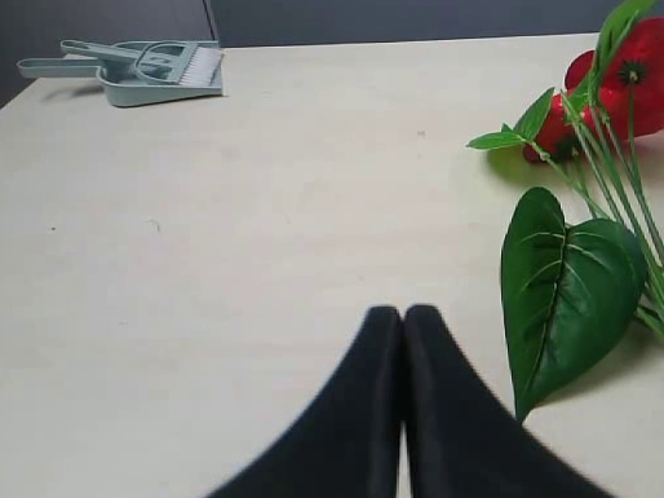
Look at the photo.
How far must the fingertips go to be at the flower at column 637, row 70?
around 0.378m
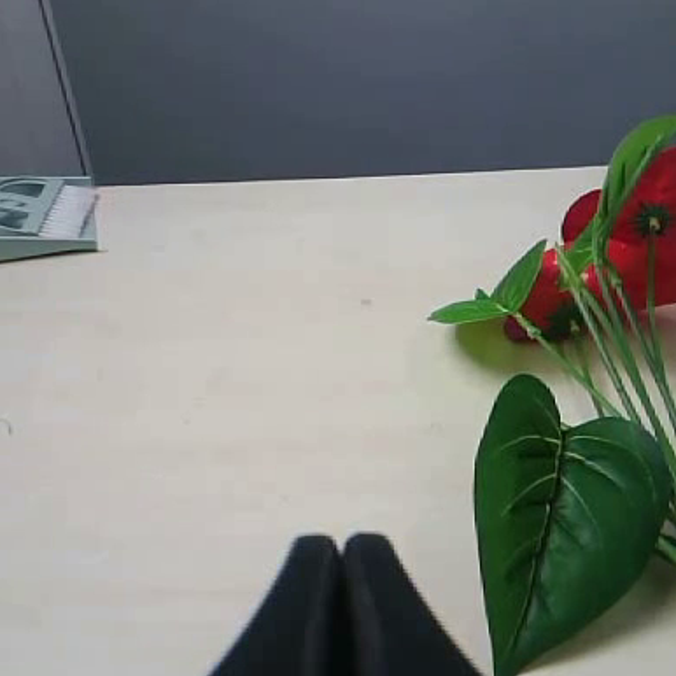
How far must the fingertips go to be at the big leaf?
around 0.212m
